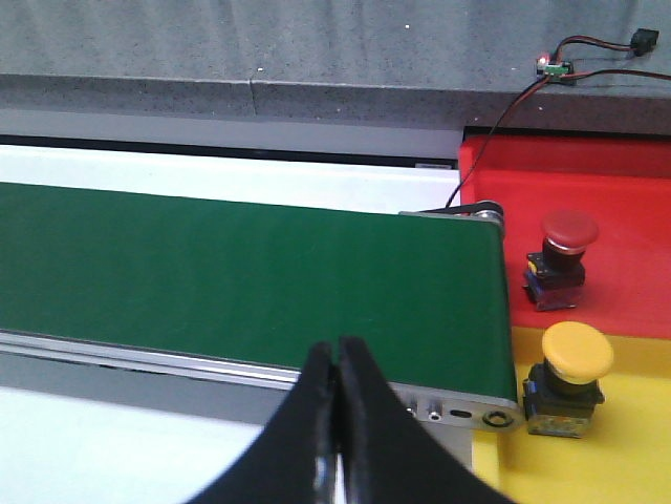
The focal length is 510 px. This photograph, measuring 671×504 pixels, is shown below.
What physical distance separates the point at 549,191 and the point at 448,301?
0.253 meters

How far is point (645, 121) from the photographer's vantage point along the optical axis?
19.07 inches

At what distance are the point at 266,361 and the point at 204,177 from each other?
12.67 inches

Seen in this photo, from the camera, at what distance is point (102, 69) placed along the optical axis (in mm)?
566

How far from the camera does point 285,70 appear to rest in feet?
1.792

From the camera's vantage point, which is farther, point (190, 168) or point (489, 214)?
point (190, 168)

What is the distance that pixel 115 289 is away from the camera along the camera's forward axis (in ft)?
1.161

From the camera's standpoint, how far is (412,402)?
28.8cm

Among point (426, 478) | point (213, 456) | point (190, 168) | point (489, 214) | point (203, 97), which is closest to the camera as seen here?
point (426, 478)

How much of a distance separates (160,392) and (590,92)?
1.470 feet

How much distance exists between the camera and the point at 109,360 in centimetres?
32.4

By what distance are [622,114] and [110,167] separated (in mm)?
538

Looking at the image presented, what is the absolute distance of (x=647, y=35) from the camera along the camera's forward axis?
53.5cm

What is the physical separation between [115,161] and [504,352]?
0.495 metres

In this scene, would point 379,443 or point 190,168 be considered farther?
point 190,168

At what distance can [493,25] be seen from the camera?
0.619 m

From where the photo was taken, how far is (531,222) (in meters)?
0.489

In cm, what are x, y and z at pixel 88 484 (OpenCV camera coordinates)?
(-15.2, 15.3, 32.5)

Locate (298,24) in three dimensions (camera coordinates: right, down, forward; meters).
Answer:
(-0.043, -0.270, 0.653)

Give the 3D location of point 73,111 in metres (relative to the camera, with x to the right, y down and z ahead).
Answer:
(-0.297, -0.147, 0.599)

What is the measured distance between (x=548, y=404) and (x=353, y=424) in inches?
10.62

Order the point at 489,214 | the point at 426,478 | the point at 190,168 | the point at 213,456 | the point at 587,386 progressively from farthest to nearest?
1. the point at 190,168
2. the point at 489,214
3. the point at 213,456
4. the point at 587,386
5. the point at 426,478

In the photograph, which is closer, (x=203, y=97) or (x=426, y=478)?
(x=426, y=478)
